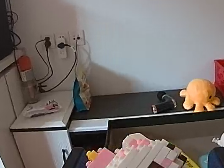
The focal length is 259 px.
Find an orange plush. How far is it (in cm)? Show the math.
Position in the image: (198, 94)
Opposite edges: (183, 100), (216, 91)
Size in pixels = √((216 - 183)² + (100 - 91)²) = 34 px
True size ≈ 17.1 cm
Distance from the camera = focal length · true size / size in pixels = 259 · 17.1 / 34 = 130.3 cm
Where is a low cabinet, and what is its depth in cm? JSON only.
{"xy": [136, 107], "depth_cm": 131.6}
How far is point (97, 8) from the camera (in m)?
1.33
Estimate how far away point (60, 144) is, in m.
1.16
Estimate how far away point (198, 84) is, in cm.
124.9
